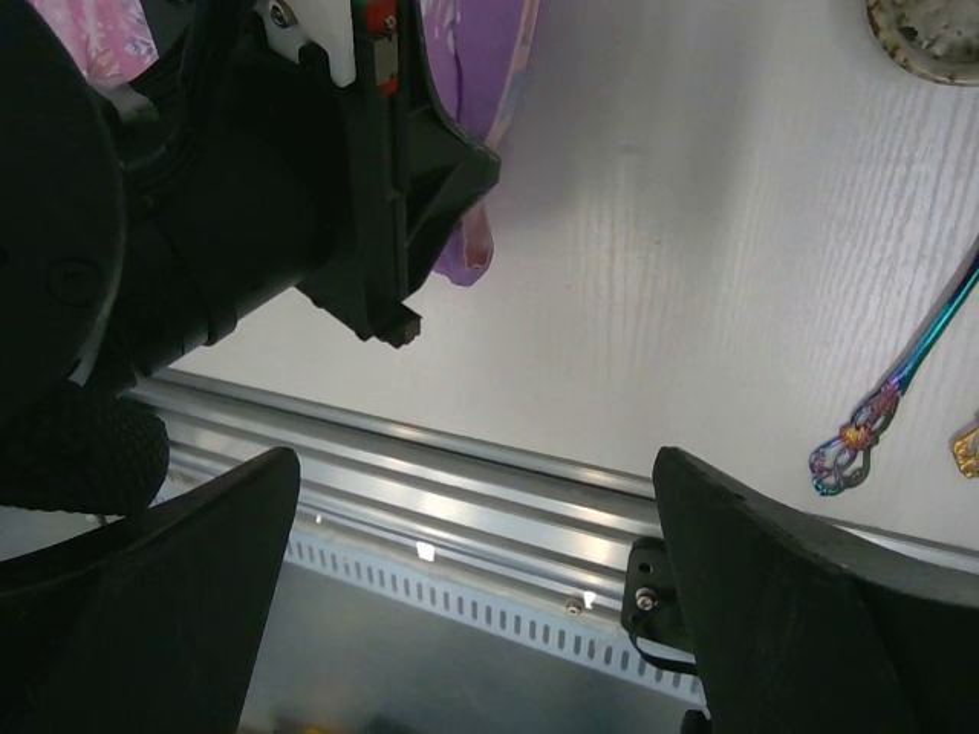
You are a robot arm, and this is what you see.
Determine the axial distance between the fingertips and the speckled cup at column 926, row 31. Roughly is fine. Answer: 15 centimetres.
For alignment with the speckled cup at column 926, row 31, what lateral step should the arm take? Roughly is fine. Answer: About 16 centimetres to the right, I think.
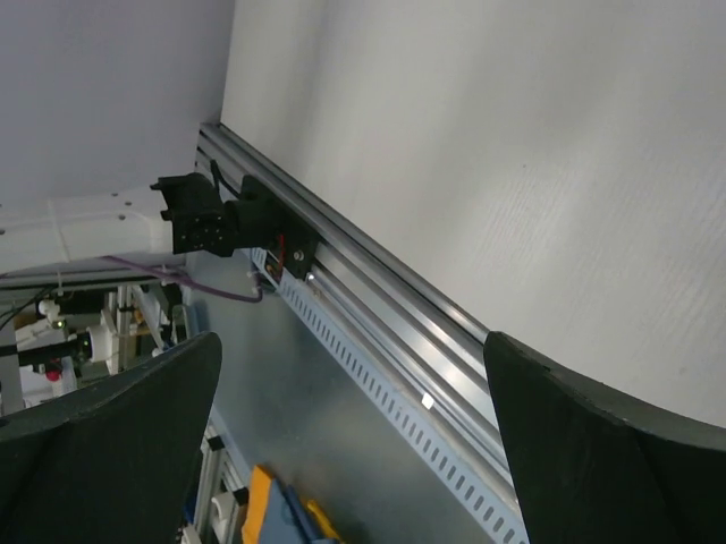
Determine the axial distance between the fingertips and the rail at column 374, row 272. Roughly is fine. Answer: 22 centimetres.
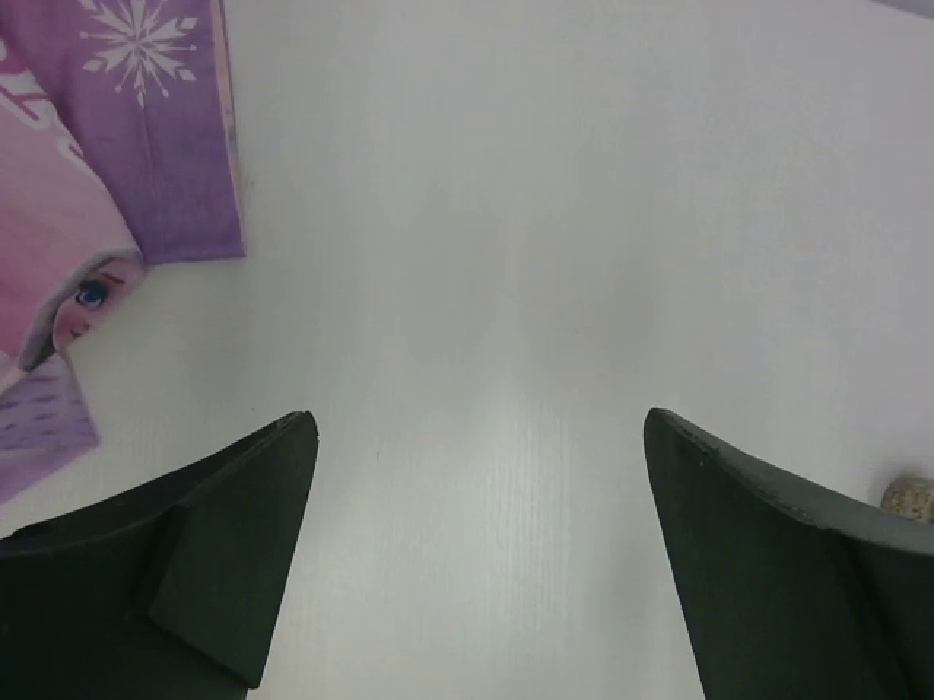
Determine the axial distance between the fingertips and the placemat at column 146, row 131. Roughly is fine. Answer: 25 centimetres.
